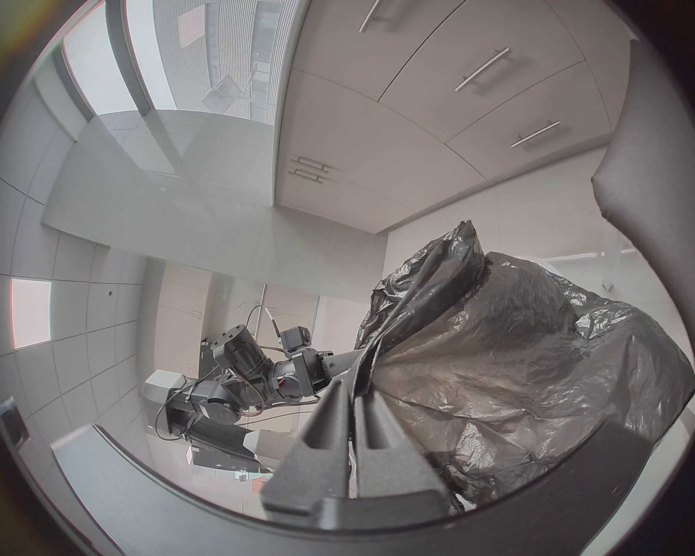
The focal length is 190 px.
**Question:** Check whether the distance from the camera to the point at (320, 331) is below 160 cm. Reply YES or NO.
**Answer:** NO

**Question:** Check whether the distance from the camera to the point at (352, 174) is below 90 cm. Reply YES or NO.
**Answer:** YES

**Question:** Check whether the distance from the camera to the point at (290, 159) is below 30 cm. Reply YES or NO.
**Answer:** NO

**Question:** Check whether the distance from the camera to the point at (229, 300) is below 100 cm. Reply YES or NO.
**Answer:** NO

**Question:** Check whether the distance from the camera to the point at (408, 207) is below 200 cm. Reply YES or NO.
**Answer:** YES

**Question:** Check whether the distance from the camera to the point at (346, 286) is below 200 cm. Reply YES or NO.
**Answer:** YES

